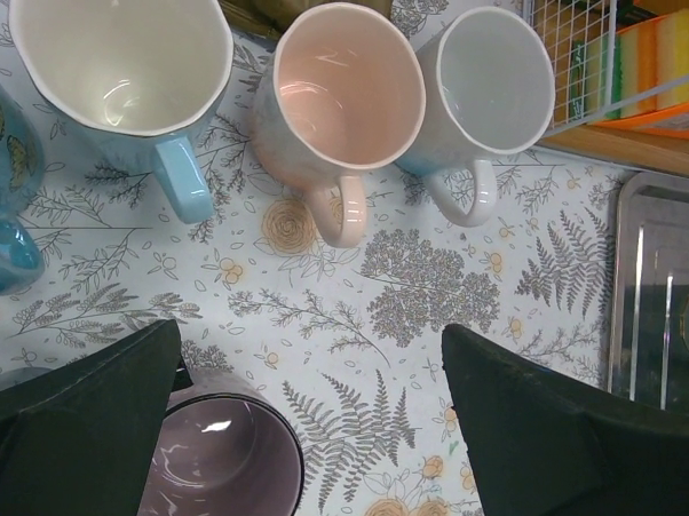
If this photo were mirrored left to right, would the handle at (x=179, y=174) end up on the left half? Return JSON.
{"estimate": "no"}
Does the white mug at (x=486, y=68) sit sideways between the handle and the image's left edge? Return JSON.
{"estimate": "no"}
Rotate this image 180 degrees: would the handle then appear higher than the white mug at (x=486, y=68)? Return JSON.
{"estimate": "yes"}
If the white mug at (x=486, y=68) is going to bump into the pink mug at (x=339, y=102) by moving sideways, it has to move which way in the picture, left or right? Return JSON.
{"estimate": "left"}
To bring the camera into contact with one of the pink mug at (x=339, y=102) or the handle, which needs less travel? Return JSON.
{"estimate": "the handle"}
